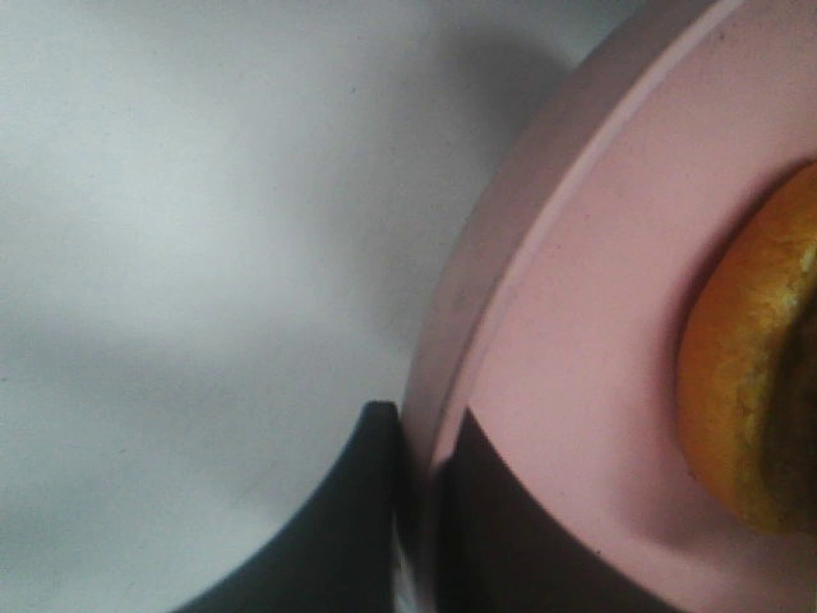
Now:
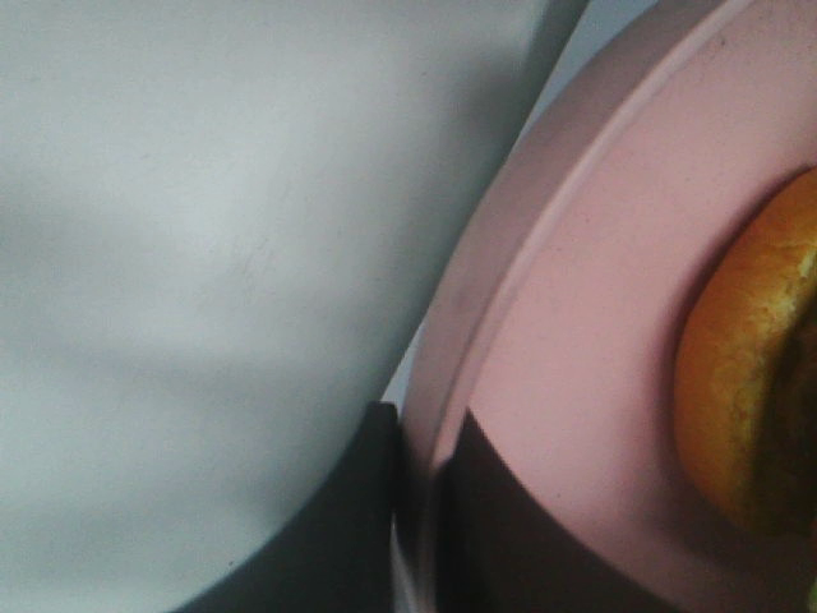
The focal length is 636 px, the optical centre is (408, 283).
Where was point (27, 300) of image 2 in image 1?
[379, 212]
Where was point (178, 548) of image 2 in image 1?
hidden
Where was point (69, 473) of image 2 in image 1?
[366, 345]
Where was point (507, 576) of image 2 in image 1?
on the gripper
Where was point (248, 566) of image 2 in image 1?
on the gripper
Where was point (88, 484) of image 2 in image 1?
[373, 357]
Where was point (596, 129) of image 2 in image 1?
moved
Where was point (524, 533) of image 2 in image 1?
on the gripper
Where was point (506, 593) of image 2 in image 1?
on the gripper
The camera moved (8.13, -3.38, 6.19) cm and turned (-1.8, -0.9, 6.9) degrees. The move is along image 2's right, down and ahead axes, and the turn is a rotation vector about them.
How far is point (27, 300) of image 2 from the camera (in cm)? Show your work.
Match in image 1: (379, 212)
Lens distortion: small
Corrected for the turn = (379, 212) rotated by (1.8, 0.9, -6.9) degrees = (379, 195)
Parallax in x = 379 - 27 = 352 px
Pixels from centre = 379 - 408 = -29 px
Depth = (focal length × move right - pixels from centre × move ahead) / parallax = (636 × 8.13 - (-29) × 6.19) / 352 = (5170.68 - (-179.51)) / 352 = 5350.19 / 352 = 15.2 cm
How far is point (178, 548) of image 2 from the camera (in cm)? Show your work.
Match in image 1: hidden, so can't triangulate
Depth by eye ≈ 20.0 cm
